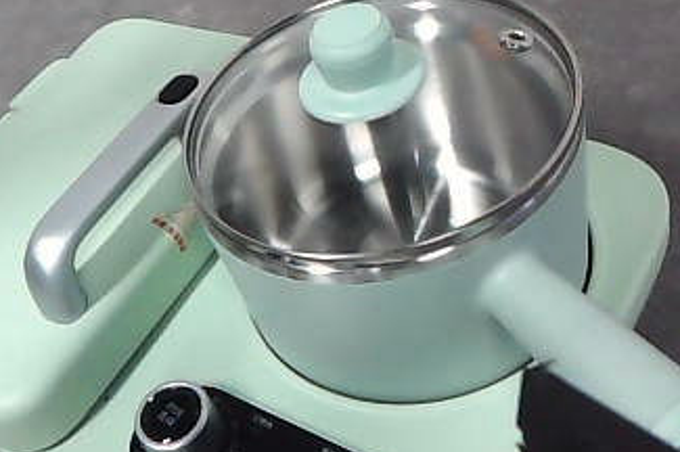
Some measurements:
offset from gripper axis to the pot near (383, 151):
Right by 6 cm, down by 5 cm.
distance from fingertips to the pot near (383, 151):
24 cm.
